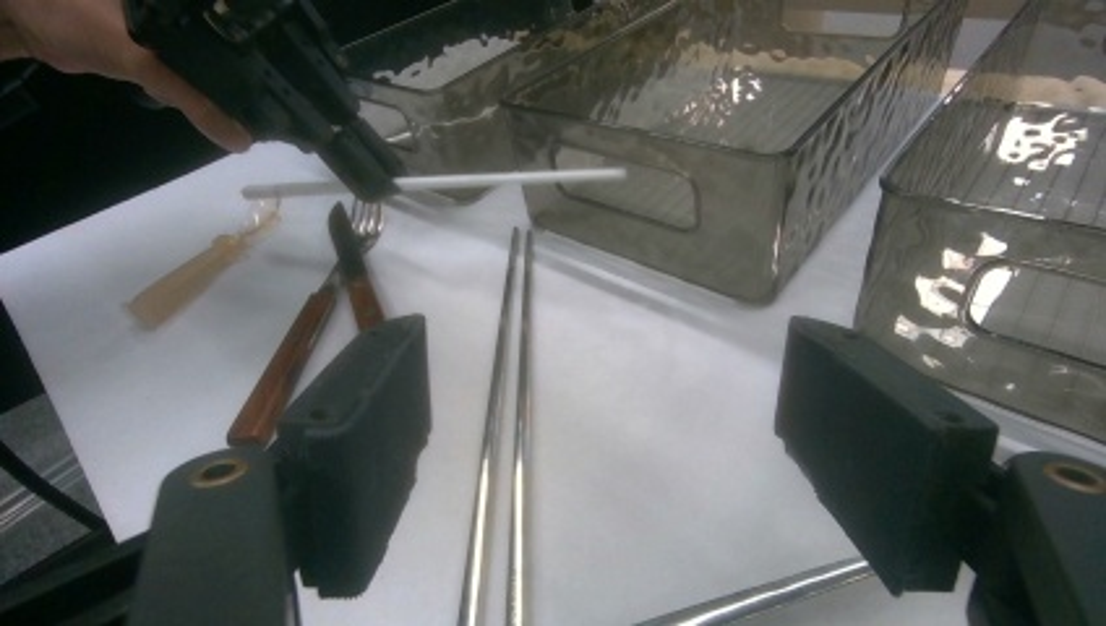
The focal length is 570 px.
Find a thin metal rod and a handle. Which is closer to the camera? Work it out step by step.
Thin metal rod: at (481, 504), depth ≈ 20.6 cm
Handle: at (173, 290), depth ≈ 33.4 cm
Depths: 20.6 < 33.4
Closer to the camera: thin metal rod
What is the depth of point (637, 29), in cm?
35.2
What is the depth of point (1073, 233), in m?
0.153
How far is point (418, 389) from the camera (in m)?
0.092
